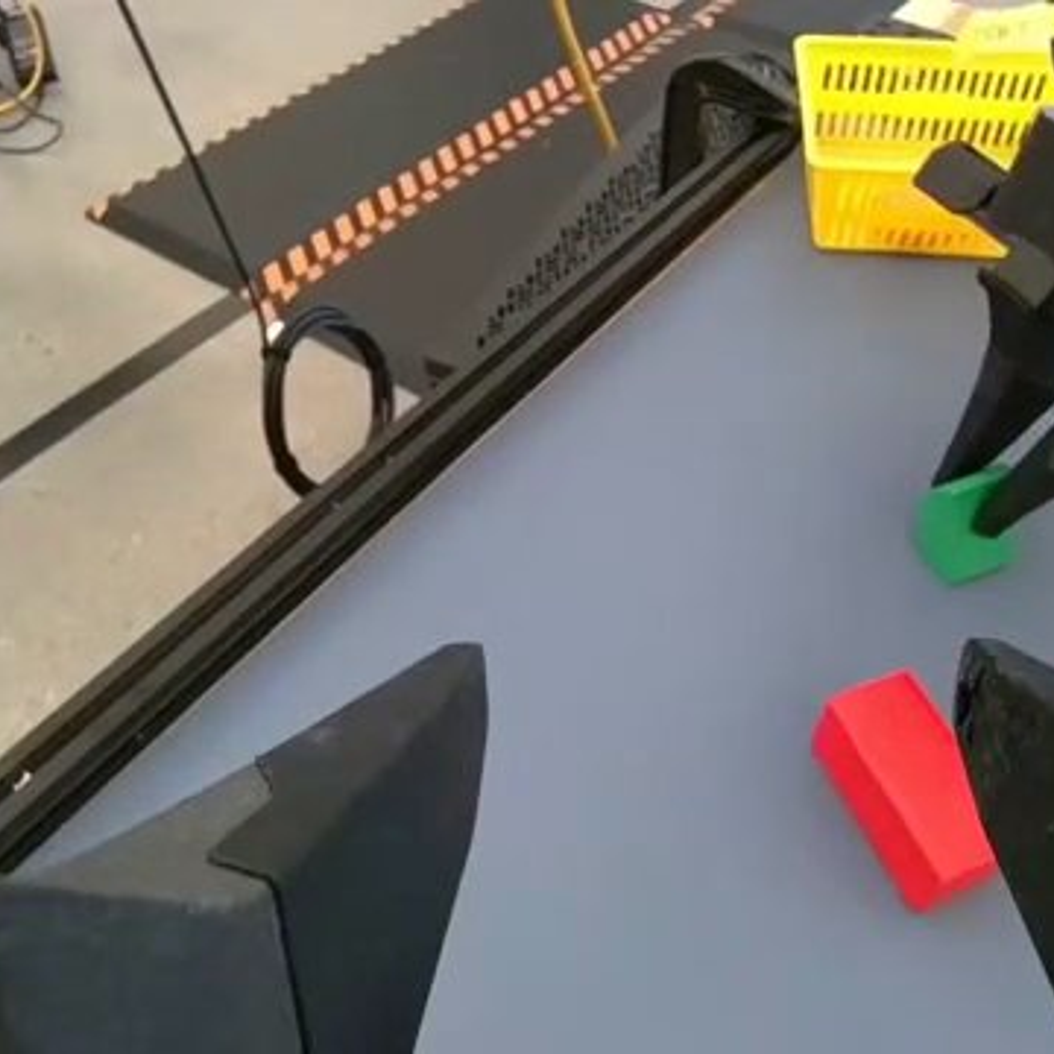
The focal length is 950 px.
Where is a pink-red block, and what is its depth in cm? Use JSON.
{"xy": [888, 750], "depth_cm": 27.4}
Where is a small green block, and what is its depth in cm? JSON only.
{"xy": [964, 554], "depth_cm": 34.2}
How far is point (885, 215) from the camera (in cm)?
44.9
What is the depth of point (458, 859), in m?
0.098
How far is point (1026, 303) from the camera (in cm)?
30.6
